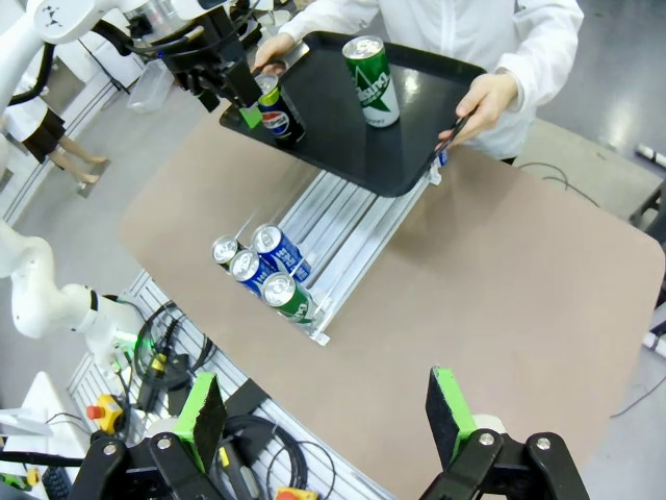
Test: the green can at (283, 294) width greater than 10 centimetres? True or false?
False.
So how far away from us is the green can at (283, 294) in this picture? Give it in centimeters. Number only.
52.6
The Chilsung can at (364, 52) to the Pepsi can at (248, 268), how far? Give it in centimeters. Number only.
34.9
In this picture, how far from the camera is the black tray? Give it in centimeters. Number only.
51.1
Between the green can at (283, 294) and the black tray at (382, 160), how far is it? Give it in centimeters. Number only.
23.1
